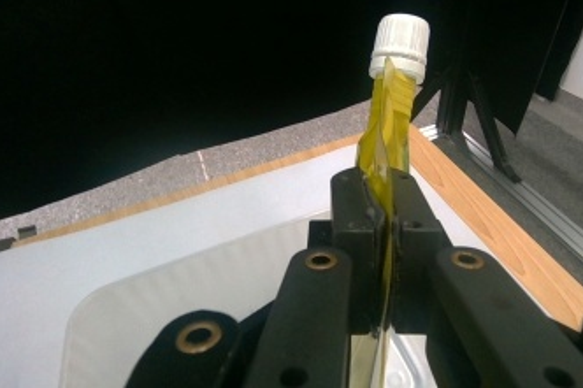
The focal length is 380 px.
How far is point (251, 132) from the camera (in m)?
1.426
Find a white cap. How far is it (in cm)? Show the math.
Pixel: (403, 34)
Opposite edges: (374, 44), (426, 50)
Apparent span = √((426 − 374)² + (50 − 44)²) = 52 px
True span ≈ 1.8 cm
Depth = focal length × true span / apparent span = 380 × 1.8 / 52 = 13.2 cm
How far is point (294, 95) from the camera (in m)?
1.401
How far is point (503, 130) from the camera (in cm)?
154.9
